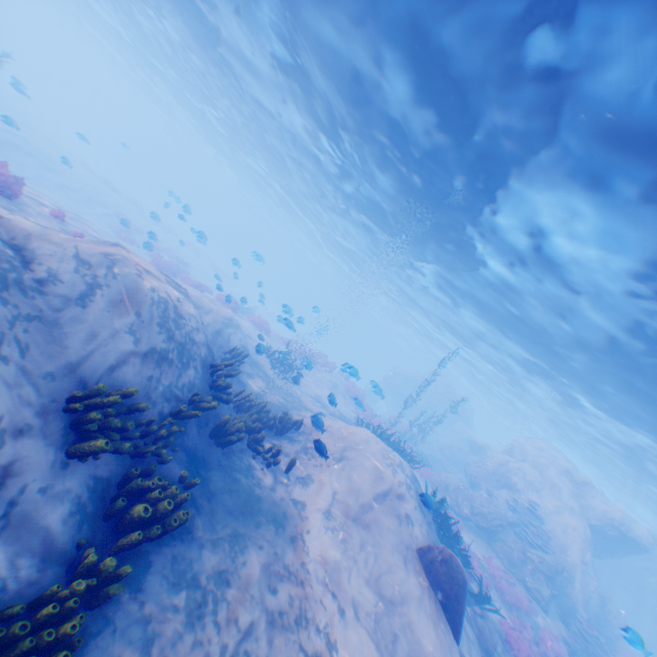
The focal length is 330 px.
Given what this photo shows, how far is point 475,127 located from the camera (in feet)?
33.8

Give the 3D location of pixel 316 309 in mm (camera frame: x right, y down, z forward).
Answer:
(-566, -910, 15742)

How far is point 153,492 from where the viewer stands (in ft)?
16.8

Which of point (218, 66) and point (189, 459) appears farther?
point (218, 66)

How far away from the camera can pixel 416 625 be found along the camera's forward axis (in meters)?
7.03

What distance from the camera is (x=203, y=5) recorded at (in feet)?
53.7

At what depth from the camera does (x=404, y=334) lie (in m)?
59.0

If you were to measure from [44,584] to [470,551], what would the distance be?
15263 millimetres

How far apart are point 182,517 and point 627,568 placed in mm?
34056

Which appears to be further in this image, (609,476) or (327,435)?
(609,476)

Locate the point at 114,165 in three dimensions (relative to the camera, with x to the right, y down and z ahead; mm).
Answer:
(-42189, -32071, 64750)

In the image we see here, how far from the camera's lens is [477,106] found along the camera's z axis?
961cm

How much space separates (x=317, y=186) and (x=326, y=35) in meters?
14.8

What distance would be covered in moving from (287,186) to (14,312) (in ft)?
107

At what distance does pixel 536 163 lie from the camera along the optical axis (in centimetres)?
975

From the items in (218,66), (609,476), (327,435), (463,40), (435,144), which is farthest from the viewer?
(609,476)

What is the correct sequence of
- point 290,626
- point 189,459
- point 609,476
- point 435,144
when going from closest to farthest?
point 290,626 → point 189,459 → point 435,144 → point 609,476

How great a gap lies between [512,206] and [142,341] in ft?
41.5

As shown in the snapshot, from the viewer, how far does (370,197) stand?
2072 cm

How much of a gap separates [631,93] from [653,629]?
3632 cm

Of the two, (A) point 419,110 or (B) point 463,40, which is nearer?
(B) point 463,40

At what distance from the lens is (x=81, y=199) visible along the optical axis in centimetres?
2791

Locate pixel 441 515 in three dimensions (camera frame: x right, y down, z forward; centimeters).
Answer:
(367, 606, 1062)
